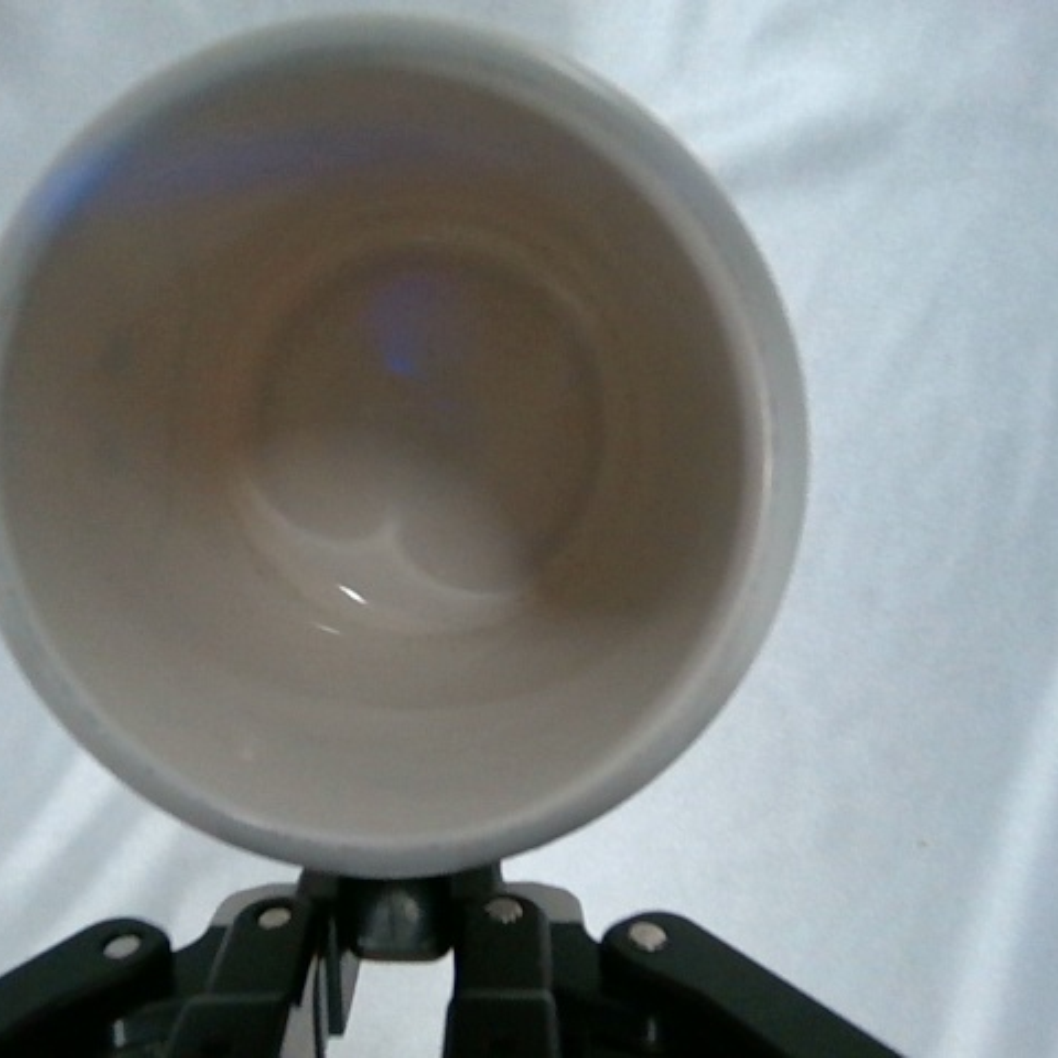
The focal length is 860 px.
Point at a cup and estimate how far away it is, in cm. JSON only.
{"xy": [382, 419], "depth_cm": 17.3}
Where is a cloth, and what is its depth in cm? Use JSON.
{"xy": [915, 816], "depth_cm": 29.5}
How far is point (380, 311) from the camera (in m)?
0.167
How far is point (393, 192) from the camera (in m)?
0.138
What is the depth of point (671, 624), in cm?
13.2
